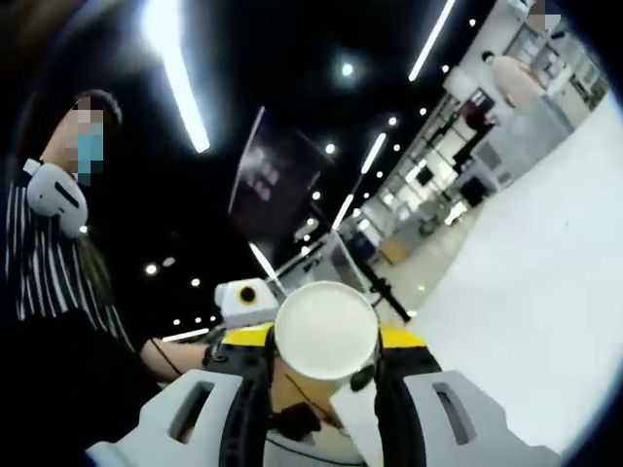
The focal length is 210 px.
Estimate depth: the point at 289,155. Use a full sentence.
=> Seen from the camera, the point at 289,155 lies at a depth of 2.0 feet.
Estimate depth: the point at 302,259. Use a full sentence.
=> Seen from the camera, the point at 302,259 lies at a depth of 22.5 feet.
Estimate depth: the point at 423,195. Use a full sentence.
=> Seen from the camera, the point at 423,195 lies at a depth of 17.0 feet.
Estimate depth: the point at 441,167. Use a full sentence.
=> Seen from the camera, the point at 441,167 lies at a depth of 15.9 feet.
